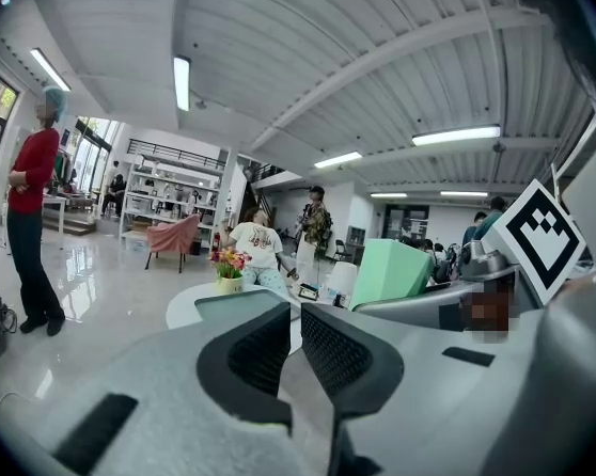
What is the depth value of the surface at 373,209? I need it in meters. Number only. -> 5.127
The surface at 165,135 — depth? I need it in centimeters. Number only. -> 311.9
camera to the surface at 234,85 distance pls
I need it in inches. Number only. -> 66.2
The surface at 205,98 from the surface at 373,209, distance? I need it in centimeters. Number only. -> 537.9
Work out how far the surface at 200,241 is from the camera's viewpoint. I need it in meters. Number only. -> 2.970
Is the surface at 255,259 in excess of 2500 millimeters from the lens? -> no
